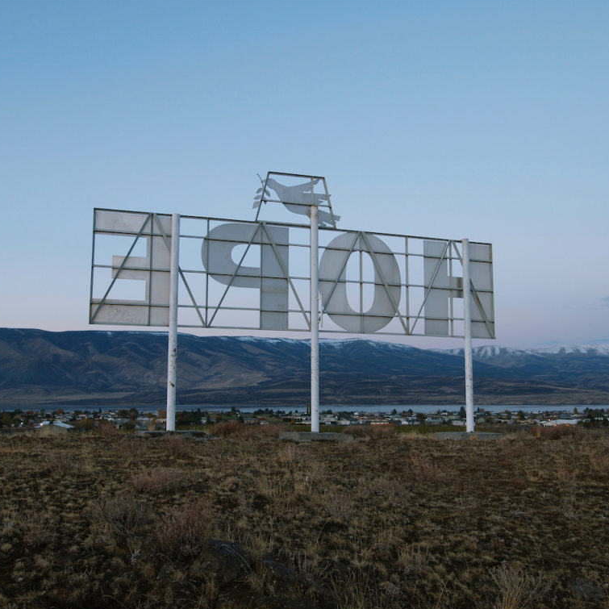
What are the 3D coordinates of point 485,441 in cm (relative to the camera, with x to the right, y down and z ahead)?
(560, 423, 1772)

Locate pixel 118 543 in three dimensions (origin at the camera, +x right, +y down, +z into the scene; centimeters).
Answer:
(-208, 267, 637)

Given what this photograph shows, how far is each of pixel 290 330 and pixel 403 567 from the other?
14254 millimetres

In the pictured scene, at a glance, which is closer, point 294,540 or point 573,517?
point 294,540

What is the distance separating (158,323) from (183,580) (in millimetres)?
13626

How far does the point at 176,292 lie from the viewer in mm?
18727

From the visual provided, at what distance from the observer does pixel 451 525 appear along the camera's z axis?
764 centimetres

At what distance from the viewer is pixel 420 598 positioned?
230 inches

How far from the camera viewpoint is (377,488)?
915 cm

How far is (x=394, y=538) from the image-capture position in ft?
23.0

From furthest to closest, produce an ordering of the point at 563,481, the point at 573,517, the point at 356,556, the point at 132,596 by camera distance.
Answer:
the point at 563,481
the point at 573,517
the point at 356,556
the point at 132,596

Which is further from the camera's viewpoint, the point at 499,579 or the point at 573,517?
the point at 573,517

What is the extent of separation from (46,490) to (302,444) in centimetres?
828

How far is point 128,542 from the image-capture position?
635 cm

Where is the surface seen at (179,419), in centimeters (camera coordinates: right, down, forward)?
(-522, 481, 2382)

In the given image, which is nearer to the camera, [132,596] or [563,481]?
[132,596]

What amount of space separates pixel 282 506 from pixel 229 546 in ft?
6.26

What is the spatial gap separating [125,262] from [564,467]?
45.9 ft

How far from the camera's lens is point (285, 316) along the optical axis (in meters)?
20.4

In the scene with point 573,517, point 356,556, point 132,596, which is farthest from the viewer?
point 573,517

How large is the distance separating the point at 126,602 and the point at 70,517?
2043 millimetres

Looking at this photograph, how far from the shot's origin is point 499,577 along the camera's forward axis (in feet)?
20.4

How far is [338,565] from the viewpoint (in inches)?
246
